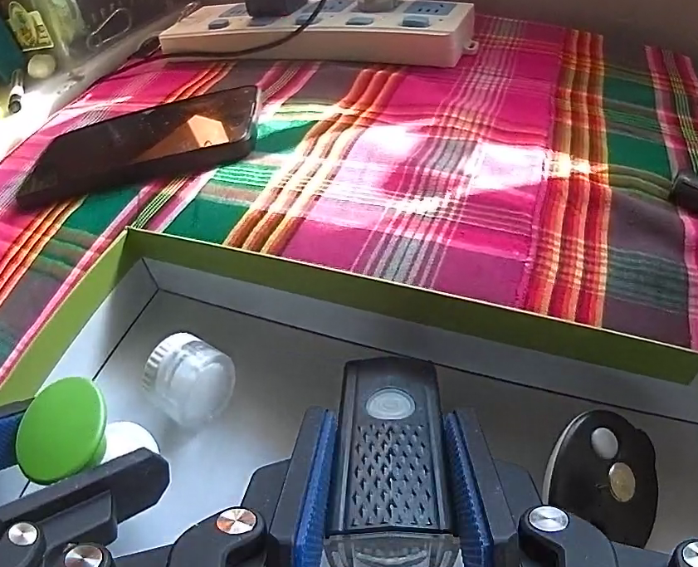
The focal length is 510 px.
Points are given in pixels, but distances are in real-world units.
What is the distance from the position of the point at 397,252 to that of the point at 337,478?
4.47 inches

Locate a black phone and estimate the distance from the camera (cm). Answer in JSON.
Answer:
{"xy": [144, 144], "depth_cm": 27.8}

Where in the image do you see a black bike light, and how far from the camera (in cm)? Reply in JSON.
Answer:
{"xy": [393, 455], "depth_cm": 11.1}

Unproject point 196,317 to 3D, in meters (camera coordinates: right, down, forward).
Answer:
(-0.060, 0.013, 0.195)

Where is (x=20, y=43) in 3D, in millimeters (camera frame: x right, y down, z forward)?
(-401, -289, 474)

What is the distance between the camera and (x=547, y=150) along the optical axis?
243 millimetres

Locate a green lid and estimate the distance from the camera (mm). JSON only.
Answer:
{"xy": [60, 428], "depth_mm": 116}

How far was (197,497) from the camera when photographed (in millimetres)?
146

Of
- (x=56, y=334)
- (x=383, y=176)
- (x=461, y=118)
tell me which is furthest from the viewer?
(x=461, y=118)

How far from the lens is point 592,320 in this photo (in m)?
0.171

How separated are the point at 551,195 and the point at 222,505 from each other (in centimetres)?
18.6

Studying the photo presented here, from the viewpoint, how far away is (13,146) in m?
0.354

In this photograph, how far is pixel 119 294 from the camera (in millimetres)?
187

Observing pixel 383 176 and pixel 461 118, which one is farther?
pixel 461 118

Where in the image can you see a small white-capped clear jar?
(191,376)

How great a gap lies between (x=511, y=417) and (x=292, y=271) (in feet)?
0.271

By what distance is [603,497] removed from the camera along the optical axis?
0.361ft

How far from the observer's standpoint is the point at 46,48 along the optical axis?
0.449m

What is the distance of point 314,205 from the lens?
9.11 inches

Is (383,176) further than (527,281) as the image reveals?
Yes

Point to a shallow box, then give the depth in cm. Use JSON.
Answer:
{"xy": [414, 301], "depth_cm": 14.8}
